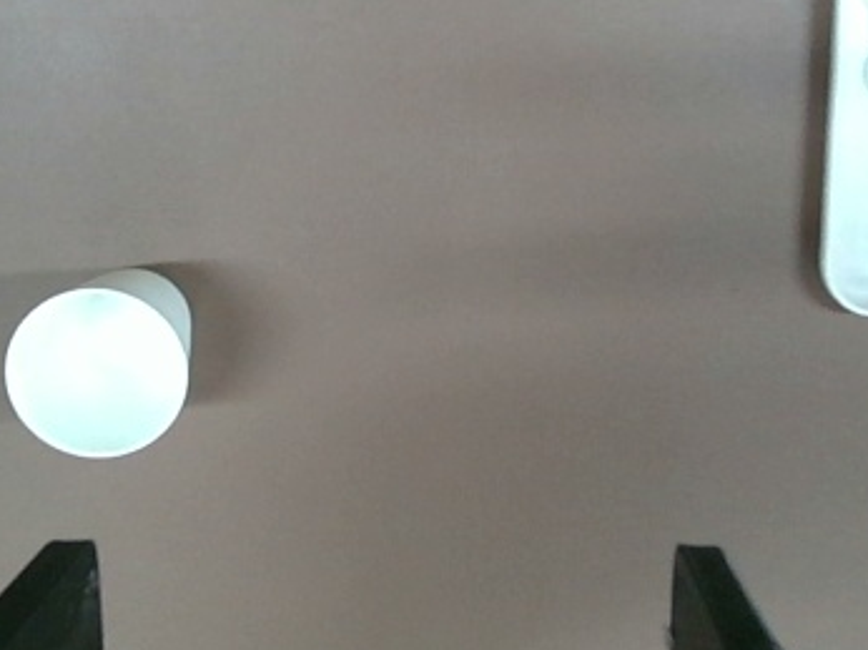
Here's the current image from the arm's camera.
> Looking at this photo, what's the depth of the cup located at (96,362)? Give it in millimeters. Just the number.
418
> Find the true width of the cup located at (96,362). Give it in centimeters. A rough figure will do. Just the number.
8
